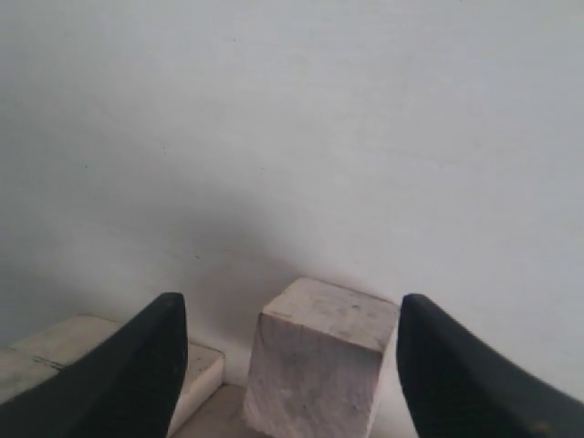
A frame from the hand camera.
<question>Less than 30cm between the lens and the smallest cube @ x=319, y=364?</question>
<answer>yes</answer>
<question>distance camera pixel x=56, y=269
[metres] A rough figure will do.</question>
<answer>0.21</answer>
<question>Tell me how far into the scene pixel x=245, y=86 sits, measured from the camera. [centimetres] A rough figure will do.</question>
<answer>17</answer>
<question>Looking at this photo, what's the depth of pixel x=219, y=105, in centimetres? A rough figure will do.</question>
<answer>17</answer>
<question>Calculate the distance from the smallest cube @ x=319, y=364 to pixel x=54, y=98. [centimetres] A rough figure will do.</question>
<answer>16</answer>
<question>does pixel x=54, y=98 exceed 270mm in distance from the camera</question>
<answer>no</answer>
